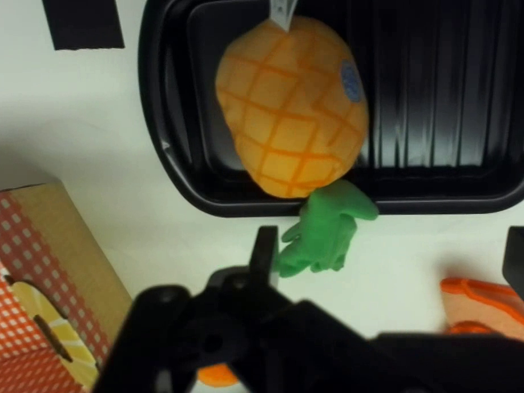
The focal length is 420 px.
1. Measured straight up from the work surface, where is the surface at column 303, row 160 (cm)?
About 8.3 centimeters
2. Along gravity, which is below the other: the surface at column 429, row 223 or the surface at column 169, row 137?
The surface at column 429, row 223
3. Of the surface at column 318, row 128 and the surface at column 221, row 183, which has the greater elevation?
The surface at column 318, row 128
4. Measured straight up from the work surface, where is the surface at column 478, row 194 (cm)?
About 3.1 centimeters
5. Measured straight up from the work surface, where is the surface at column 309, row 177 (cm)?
About 7.7 centimeters
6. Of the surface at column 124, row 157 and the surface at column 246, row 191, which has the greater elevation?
The surface at column 246, row 191
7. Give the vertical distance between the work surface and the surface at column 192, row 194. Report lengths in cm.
About 3.3 centimeters
